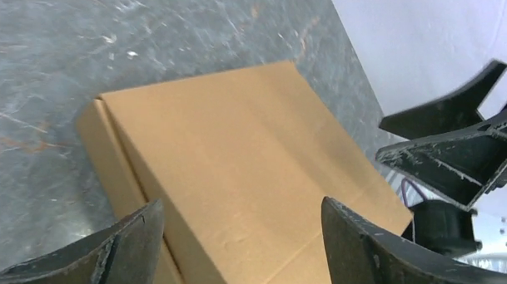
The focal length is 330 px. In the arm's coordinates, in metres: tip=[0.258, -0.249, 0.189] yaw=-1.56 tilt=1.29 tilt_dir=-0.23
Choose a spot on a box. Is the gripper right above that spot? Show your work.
Box: pixel (241, 151)
Going straight down, the gripper lands at: (110, 239)
Gap right in the image ~ 0.075 m
Gap up in the image ~ 0.072 m
Image right, in the arm's axes = (cos(yaw), sin(yaw)) = (cos(-1.56), sin(-1.56)) = (0.011, -1.000)
Image up, in the arm's axes = (-sin(yaw), cos(yaw)) = (1.000, 0.011)
Move = gap right * image right + gap up * image up = 0.075 * (0.011, -1.000) + 0.072 * (1.000, 0.011) = (0.073, -0.074) m
Target = tip + move = (0.258, -0.249) + (0.073, -0.074) = (0.331, -0.323) m
Distance to move = sqrt(0.073**2 + (-0.074)**2) = 0.104 m
Lined up (within 0.02 m)? 0.104 >= 0.02, so no
